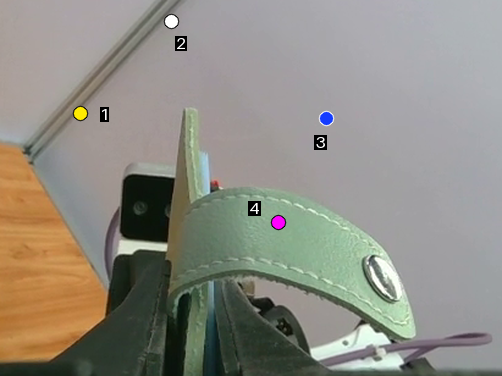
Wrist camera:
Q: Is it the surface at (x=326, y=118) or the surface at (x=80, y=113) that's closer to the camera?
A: surface at (x=326, y=118)
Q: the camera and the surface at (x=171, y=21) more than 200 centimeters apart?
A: No.
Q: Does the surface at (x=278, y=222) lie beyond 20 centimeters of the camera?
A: No.
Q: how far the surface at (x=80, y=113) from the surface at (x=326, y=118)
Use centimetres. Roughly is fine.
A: 53
